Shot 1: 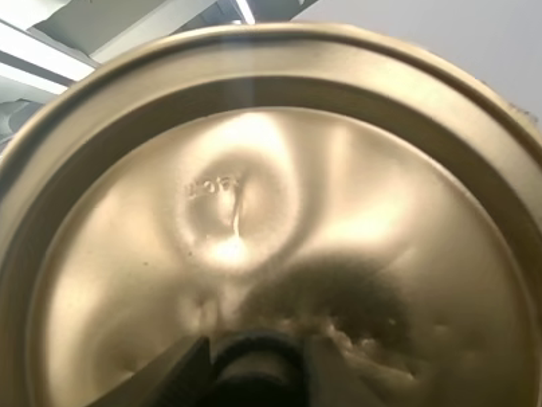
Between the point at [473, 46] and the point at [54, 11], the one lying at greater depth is the point at [54, 11].
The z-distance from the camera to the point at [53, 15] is 205 cm.
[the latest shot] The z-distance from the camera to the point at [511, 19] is 30 cm.
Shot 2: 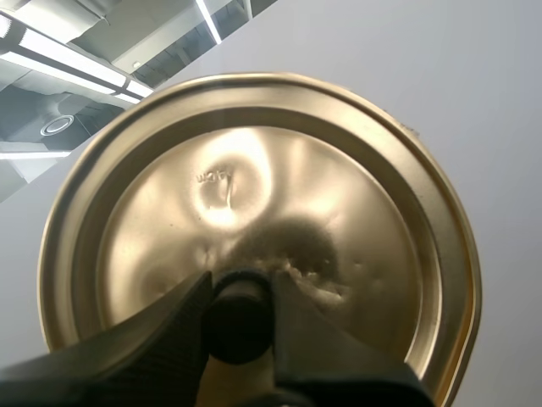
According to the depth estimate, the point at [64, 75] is 162 cm from the camera.
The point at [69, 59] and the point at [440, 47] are 179 cm apart.
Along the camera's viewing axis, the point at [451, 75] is 28 cm out.
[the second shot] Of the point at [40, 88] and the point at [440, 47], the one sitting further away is the point at [40, 88].
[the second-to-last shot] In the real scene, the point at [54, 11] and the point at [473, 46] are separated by 205 cm, point to point.
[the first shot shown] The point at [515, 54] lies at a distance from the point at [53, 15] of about 209 cm.
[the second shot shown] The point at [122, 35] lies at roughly 184 cm from the camera.
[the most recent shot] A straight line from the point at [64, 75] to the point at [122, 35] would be 42 cm long.
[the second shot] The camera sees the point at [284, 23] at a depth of 29 cm.
